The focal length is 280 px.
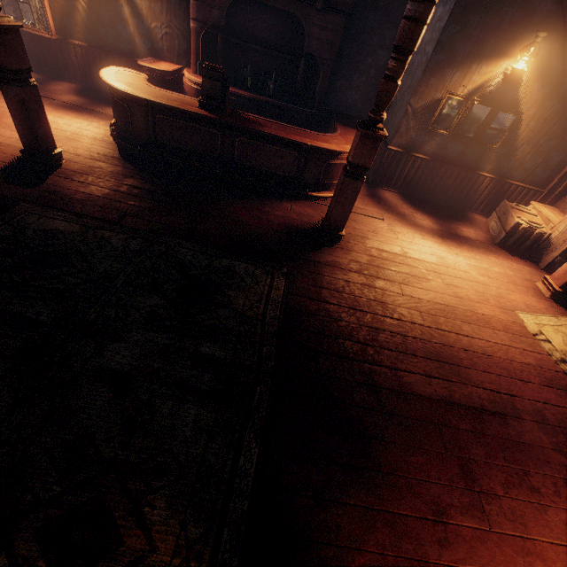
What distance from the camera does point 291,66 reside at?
6.29 m

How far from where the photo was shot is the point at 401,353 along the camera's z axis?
3.21 metres

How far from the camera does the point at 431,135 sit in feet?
19.1

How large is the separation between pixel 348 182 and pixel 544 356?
343 centimetres

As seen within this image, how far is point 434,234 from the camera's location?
5504 mm

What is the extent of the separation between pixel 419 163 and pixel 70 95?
313 inches

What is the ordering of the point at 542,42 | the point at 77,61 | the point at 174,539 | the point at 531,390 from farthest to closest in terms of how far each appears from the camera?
1. the point at 77,61
2. the point at 542,42
3. the point at 531,390
4. the point at 174,539

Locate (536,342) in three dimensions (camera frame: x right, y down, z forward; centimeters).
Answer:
(346, 80, 387)

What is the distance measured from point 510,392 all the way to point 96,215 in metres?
5.42

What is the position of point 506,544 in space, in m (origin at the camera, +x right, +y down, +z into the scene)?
(1.67, 1.96, 2.13)

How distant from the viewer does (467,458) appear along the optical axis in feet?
8.29

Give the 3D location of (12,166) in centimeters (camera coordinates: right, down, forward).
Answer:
(-390, -169, 409)

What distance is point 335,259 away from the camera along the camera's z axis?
4211 millimetres

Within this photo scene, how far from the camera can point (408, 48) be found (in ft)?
9.48

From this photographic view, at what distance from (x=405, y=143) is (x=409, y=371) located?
5.01 meters

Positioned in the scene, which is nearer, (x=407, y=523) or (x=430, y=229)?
(x=407, y=523)

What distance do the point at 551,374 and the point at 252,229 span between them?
4.32m

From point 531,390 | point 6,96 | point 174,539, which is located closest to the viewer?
point 174,539

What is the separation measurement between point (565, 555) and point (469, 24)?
687cm

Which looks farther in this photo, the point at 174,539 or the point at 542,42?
the point at 542,42

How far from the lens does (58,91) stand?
641 cm

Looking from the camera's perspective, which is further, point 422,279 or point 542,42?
point 542,42

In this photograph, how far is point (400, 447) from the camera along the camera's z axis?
246 centimetres
